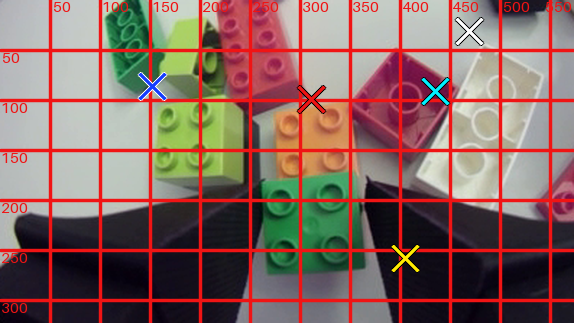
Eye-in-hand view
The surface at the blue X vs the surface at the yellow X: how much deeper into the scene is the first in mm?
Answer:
116 mm farther.
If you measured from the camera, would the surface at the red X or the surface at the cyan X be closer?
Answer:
Should be the surface at the cyan X.
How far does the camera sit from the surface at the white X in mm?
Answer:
About 135 mm from the camera.
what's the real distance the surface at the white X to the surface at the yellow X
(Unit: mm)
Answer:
About 125 mm, straight-line.
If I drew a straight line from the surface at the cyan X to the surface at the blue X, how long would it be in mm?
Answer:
About 156 mm, straight-line.
